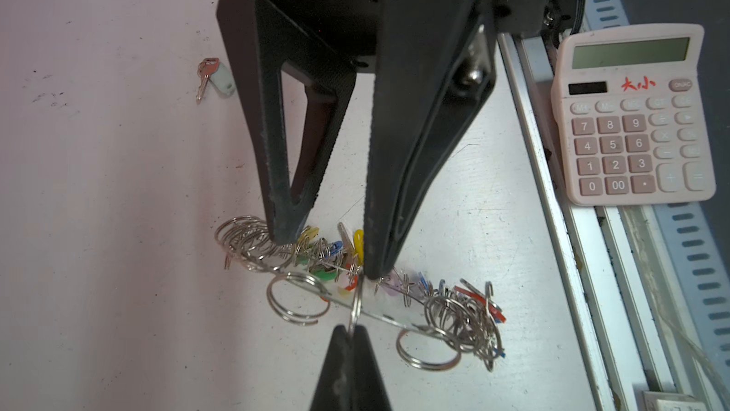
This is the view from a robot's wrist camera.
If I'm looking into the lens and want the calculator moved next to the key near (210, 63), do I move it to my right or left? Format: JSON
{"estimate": "right"}
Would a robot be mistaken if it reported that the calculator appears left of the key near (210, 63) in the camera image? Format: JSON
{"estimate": "yes"}
